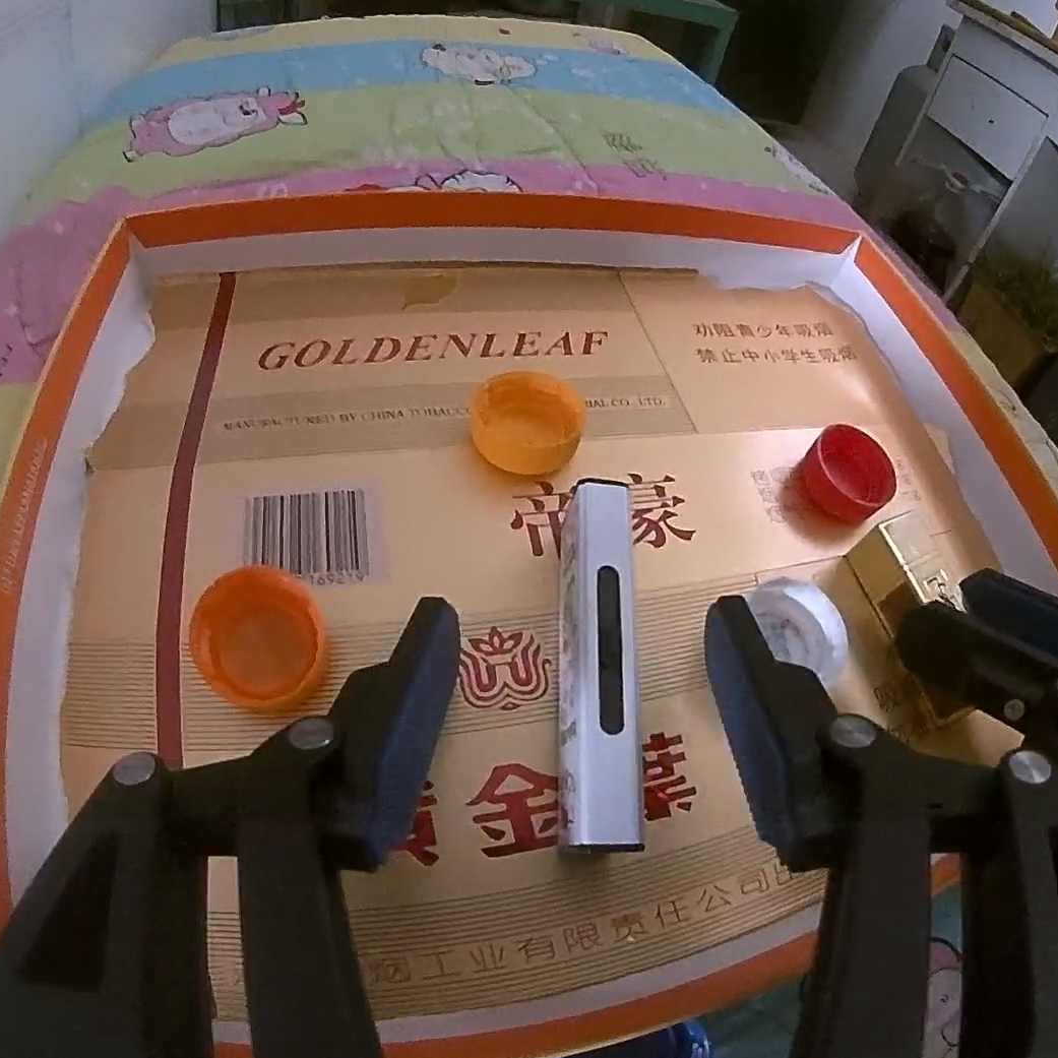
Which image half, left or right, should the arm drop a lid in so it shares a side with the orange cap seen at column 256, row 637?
Left.
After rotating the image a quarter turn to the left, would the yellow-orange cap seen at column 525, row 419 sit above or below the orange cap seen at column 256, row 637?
Above.
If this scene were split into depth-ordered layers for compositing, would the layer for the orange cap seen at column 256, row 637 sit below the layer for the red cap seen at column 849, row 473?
No.
